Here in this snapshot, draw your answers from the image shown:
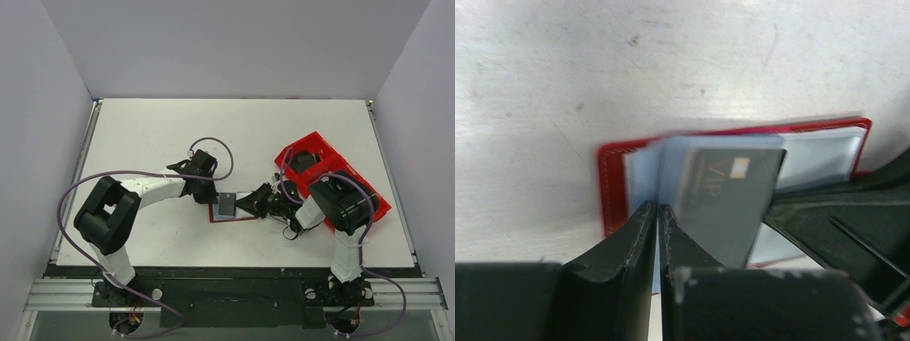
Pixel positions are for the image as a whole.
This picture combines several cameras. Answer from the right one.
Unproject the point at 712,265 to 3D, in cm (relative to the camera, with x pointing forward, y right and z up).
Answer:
(7.7, 0.7, -2.4)

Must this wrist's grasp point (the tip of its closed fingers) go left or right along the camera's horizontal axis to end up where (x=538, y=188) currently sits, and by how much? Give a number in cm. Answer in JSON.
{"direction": "left", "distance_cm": 5.1}

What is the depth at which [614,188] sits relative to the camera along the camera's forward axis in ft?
0.480

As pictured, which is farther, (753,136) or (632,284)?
(753,136)

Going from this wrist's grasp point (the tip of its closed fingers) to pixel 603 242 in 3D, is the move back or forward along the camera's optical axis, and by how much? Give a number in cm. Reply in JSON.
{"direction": "back", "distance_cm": 5.7}

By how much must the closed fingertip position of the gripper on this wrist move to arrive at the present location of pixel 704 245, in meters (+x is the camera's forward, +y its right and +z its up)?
(0.020, 0.024, -0.022)

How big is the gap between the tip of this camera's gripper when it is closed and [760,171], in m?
0.057

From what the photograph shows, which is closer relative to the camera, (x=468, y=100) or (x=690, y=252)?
(x=690, y=252)

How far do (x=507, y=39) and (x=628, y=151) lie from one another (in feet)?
0.208

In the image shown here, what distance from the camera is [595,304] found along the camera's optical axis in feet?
0.150

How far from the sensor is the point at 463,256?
134mm

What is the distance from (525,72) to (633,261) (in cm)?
8.0

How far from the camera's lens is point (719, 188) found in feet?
0.515

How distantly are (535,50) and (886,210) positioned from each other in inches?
7.38

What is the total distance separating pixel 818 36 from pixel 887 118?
0.089 meters

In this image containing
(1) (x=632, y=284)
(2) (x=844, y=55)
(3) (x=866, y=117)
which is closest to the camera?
(1) (x=632, y=284)

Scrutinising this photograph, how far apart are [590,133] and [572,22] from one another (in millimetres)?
43

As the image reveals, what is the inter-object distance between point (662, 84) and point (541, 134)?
54 mm

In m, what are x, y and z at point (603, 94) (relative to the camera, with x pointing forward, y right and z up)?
(0.124, -0.032, 0.031)

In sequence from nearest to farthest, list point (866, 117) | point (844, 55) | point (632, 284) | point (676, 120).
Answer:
point (632, 284) < point (676, 120) < point (844, 55) < point (866, 117)

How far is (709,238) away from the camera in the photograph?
169mm

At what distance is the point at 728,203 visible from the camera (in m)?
0.163

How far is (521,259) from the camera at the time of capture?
14.5 centimetres

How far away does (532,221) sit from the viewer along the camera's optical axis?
5.47 inches

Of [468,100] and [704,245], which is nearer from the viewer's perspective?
[468,100]

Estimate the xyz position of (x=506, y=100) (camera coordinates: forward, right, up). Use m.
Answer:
(0.111, -0.065, 0.026)

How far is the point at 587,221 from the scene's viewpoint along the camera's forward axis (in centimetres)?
15.0
